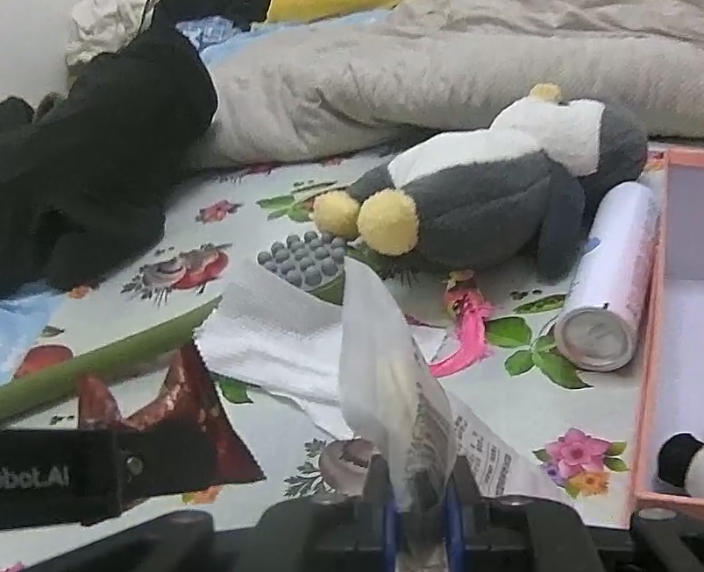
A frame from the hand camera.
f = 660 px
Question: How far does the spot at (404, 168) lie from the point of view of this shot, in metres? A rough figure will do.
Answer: 0.56 m

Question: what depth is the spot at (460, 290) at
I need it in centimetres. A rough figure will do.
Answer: 52 cm

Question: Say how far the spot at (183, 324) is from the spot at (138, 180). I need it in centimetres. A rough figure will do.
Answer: 29 cm

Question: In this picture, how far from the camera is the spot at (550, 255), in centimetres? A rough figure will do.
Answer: 54 cm

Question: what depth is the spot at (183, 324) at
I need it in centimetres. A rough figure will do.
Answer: 56 cm

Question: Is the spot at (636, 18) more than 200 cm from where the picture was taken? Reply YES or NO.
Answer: NO

